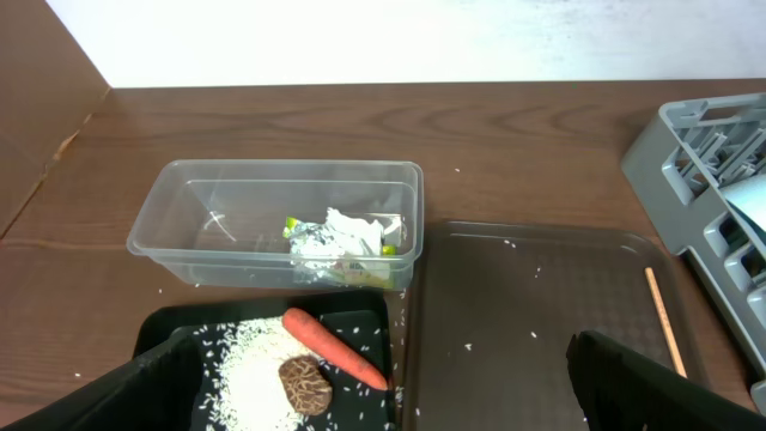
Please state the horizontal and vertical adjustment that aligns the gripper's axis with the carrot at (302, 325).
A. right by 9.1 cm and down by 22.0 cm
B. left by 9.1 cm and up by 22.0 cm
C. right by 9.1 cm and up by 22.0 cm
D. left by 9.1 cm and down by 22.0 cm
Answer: D
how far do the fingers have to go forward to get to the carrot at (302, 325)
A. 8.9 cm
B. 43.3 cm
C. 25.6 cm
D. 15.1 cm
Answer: C
